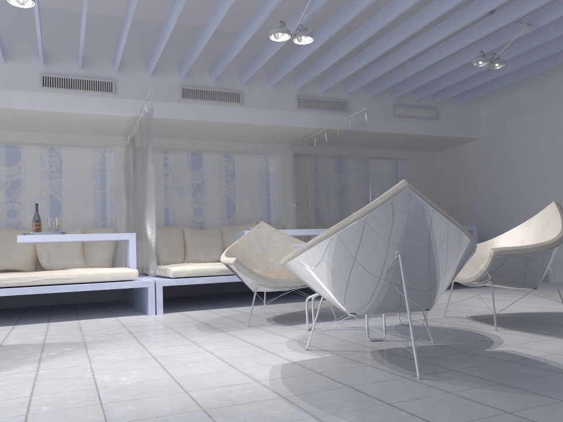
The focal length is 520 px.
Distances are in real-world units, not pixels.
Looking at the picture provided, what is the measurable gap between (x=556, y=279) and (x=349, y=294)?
5113mm

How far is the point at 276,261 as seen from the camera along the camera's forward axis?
411 centimetres

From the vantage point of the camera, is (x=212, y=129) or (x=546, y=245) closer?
(x=546, y=245)

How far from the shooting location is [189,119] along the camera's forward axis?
5790 millimetres

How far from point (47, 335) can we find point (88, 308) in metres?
1.91

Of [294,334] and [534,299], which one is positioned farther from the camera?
[534,299]

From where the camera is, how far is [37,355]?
9.09ft

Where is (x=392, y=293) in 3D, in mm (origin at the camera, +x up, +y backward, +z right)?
(-349, -2202, 471)

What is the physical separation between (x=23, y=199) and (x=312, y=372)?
5.21 meters

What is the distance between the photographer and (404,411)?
156 centimetres

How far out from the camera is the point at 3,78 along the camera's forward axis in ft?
16.8

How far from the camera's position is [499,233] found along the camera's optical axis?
713 centimetres

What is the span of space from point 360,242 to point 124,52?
440 cm

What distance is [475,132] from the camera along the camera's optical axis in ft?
24.2

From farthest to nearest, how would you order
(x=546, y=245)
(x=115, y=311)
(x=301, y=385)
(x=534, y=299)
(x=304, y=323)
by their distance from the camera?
(x=115, y=311)
(x=534, y=299)
(x=304, y=323)
(x=546, y=245)
(x=301, y=385)

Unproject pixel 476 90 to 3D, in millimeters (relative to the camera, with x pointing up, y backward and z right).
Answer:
(1601, -6888, 2589)

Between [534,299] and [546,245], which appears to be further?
[534,299]

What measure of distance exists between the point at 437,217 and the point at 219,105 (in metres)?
4.26

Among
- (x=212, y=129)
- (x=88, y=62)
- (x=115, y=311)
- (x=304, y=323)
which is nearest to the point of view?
(x=304, y=323)

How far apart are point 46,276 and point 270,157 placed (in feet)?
12.8

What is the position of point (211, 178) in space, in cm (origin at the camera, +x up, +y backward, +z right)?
(45, -707, -95)

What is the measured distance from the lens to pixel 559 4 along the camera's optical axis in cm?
455

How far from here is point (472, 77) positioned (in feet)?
21.3
